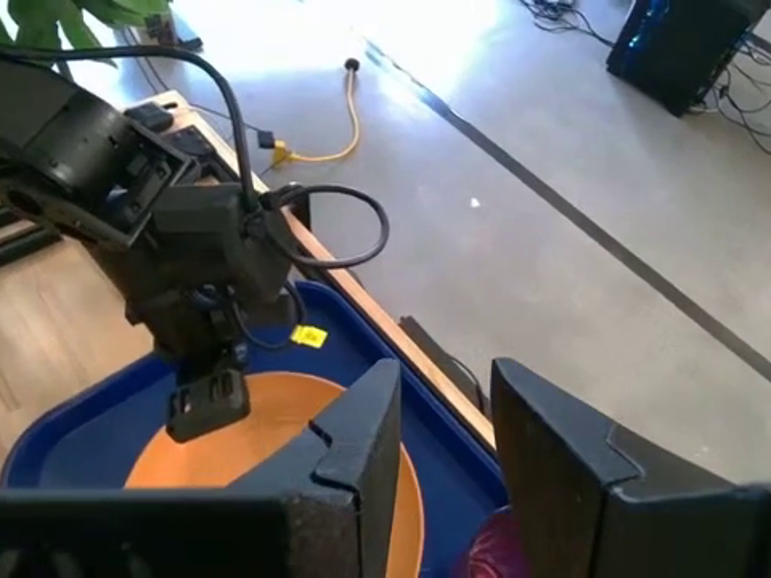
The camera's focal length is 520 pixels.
Right now, the cup located at 497,548 is 27.2 cm from the gripper tips.
